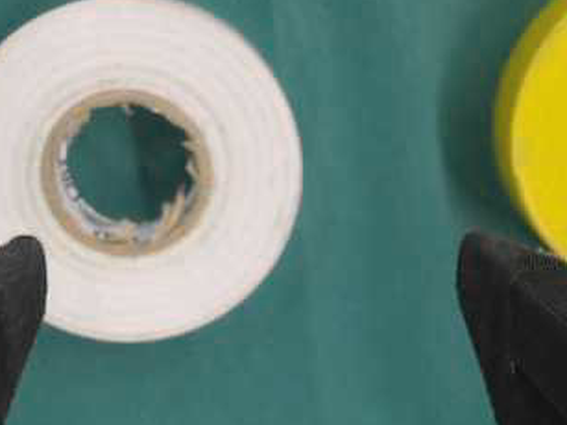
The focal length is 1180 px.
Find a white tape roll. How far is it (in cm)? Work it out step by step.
Position in the image: (159, 279)
Endpoints: (5, 40), (252, 287)
Size in pixels = √((252 - 5)² + (287 - 40)²) = 349 px
Physical size ≈ 7.5 cm
Depth = focal length · physical size / size in pixels = 1180 · 7.5 / 349 = 25.4 cm
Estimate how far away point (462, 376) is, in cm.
28.5
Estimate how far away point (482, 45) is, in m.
0.267
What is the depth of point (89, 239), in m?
0.258
